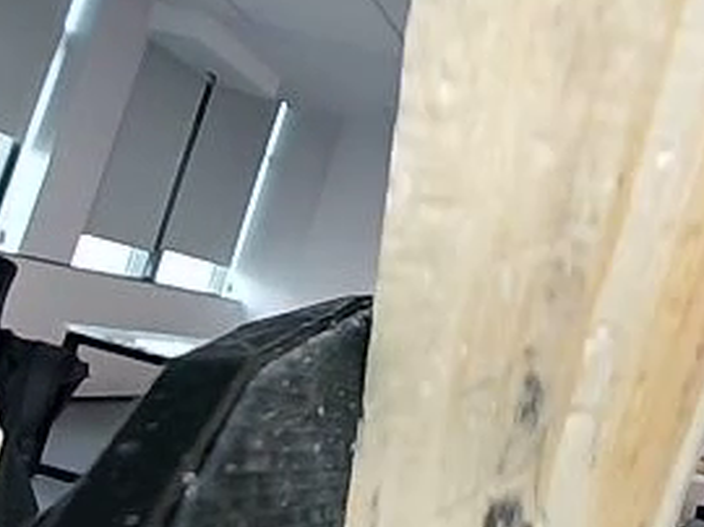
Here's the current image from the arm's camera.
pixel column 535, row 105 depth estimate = 8.0 cm
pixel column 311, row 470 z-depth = 8.1 cm
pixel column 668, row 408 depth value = 8.0 cm
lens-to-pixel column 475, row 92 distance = 8.4 cm
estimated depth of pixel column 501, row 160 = 8.3 cm
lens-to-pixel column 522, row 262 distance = 8.3 cm
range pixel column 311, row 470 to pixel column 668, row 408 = 3.7 cm
